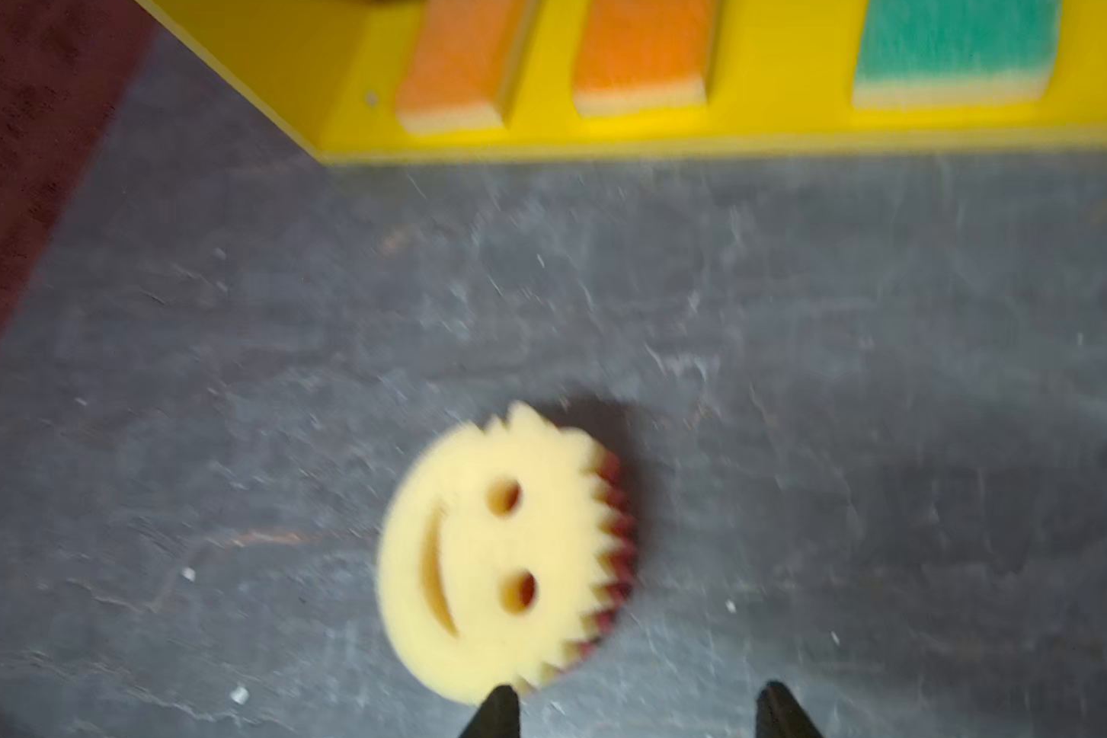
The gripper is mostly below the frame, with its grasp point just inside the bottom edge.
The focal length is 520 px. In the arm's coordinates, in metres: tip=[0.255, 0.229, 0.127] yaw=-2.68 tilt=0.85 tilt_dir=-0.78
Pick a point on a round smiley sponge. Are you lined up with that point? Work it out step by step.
Round smiley sponge: at (504, 545)
Going straight down, the gripper lands at: (728, 660)
Offset right in the picture ≈ -0.077 m
Offset up in the picture ≈ 0.041 m
Picture right, in the arm's axes = (cos(yaw), sin(yaw)) = (cos(-2.68), sin(-2.68)) = (-0.895, -0.445)
Picture up, in the arm's axes = (-sin(yaw), cos(yaw)) = (0.445, -0.895)
Move = offset right · picture right + offset up · picture up = -0.077 · (-0.895, -0.445) + 0.041 · (0.445, -0.895) = (0.087, -0.002) m
New position = tip + move = (0.255, 0.229) + (0.087, -0.002) = (0.342, 0.227) m
Length of the move = √(0.087² + (-0.002)²) = 0.087 m
Lined up (within 0.02 m)? 0.087 ≥ 0.02, so no
